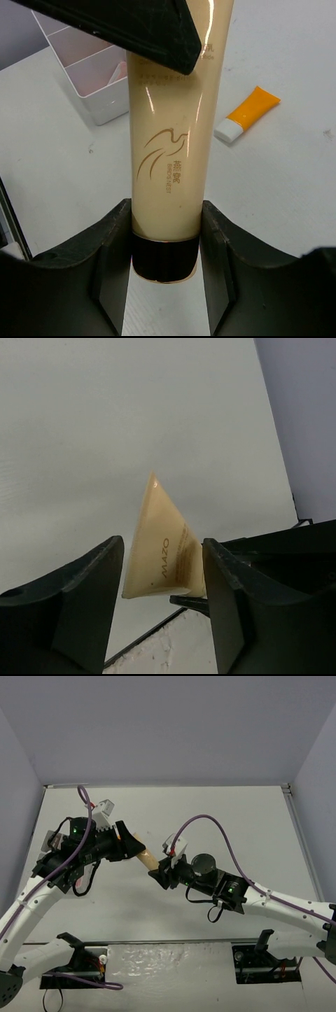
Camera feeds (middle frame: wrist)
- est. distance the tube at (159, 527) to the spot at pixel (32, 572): 28 cm
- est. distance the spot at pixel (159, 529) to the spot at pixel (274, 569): 12 cm
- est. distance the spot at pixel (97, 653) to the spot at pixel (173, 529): 6 cm
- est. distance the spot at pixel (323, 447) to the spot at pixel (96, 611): 76 cm
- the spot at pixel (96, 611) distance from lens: 10 cm
